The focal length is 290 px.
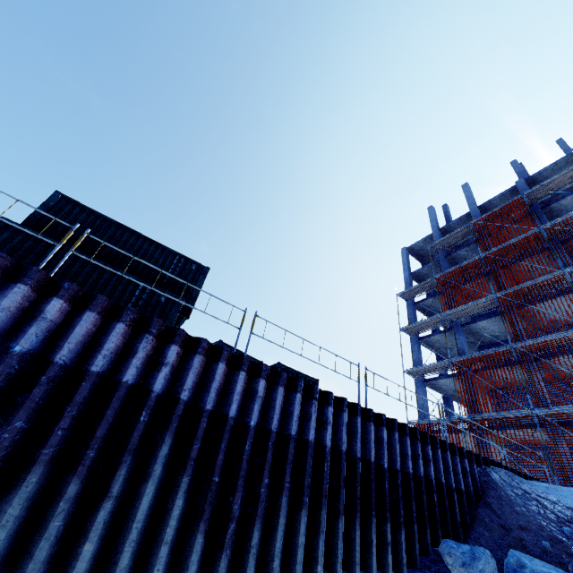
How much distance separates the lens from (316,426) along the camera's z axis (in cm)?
671

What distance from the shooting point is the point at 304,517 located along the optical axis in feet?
18.2

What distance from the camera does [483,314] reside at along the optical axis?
88.3ft

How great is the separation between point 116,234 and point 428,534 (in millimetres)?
13503

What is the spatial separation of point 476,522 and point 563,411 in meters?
11.5

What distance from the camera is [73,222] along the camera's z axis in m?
10.3

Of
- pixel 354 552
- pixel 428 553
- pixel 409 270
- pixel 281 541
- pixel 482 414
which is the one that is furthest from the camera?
pixel 409 270

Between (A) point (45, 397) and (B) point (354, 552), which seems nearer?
(A) point (45, 397)

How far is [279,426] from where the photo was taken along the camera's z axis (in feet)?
20.2

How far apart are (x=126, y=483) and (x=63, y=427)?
125cm

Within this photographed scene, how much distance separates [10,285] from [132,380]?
2367 mm

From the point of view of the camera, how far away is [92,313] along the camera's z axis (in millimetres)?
4871

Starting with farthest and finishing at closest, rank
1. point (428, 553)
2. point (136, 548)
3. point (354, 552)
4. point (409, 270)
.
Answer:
1. point (409, 270)
2. point (428, 553)
3. point (354, 552)
4. point (136, 548)

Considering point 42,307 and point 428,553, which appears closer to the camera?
point 42,307

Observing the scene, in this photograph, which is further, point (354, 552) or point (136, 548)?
point (354, 552)

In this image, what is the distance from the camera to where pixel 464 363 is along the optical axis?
2025 cm

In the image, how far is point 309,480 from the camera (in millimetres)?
5918

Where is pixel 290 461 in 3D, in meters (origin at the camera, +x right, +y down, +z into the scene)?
(0.08, 3.57, 5.84)

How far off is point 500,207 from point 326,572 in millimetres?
27636

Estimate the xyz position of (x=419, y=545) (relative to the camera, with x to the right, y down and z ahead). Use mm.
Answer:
(3258, 6350, 7020)

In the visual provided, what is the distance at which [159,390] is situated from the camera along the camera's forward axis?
197 inches

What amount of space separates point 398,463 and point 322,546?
3.08m

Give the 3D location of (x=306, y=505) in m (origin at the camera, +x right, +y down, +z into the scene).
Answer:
(0.40, 4.32, 5.65)
